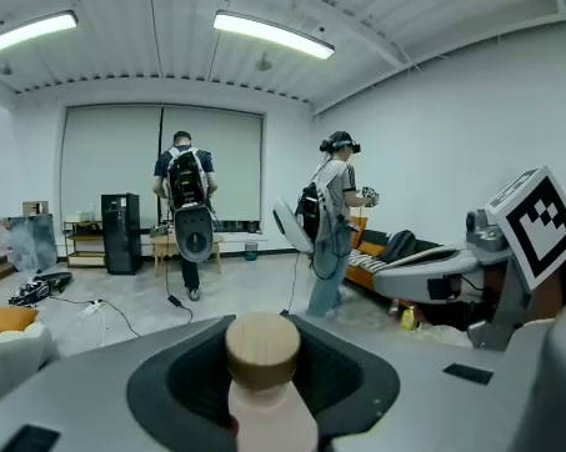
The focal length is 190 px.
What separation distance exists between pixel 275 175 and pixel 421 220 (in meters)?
2.418

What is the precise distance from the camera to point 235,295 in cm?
190.8

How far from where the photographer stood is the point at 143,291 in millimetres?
1666

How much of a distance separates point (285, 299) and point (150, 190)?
8.771ft

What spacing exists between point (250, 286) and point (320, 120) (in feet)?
11.068

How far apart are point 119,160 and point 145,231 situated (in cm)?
128.3

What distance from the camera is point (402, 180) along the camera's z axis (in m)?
2.224

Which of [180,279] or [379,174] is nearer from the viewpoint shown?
[180,279]

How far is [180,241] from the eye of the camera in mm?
1372

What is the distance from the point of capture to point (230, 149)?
313.3cm

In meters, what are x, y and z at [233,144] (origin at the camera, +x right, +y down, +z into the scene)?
(-0.870, -1.485, 3.145)

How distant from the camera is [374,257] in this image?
2205mm

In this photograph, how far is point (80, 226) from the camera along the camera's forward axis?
1996 millimetres

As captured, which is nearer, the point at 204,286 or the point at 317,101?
the point at 204,286

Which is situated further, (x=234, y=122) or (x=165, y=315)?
(x=234, y=122)

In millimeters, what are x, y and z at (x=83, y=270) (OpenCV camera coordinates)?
(-2811, 652, 1759)

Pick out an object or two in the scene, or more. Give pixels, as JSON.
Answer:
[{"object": "pale peg", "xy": [268, 435]}]

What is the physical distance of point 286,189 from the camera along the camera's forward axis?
355.4 centimetres
